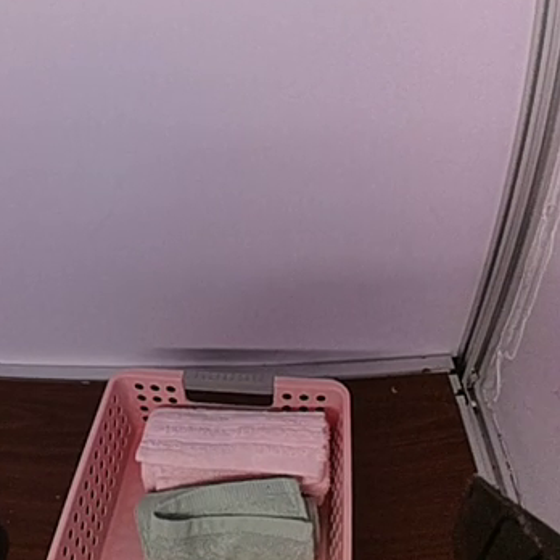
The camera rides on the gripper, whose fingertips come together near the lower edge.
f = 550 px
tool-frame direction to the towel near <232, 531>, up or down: down
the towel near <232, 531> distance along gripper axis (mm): 190
